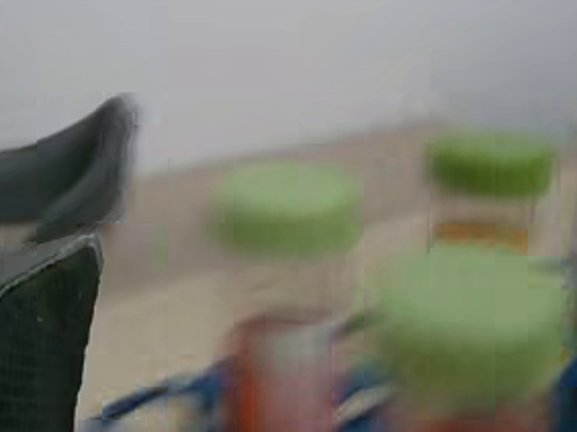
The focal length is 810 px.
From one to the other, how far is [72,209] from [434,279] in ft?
1.17

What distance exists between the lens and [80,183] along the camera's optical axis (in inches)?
19.16

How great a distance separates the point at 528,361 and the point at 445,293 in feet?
0.06

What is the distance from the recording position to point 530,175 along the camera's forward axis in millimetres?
227

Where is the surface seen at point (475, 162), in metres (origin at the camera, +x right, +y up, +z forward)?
(0.053, 0.015, 0.228)

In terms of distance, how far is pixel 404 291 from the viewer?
151 mm

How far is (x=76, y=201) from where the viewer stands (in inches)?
18.80

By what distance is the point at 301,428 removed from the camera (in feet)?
0.66

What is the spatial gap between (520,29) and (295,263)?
75.2 cm

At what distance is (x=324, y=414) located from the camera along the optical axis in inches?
8.08

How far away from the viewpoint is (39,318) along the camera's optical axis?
8.1 centimetres

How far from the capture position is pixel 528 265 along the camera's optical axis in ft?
0.53

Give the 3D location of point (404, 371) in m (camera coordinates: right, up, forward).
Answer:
(0.020, -0.028, 0.144)

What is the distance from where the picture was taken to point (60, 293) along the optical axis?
0.09m

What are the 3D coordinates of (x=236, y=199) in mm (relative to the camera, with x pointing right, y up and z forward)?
(-12, 4, 186)

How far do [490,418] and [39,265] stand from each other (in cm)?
8.9
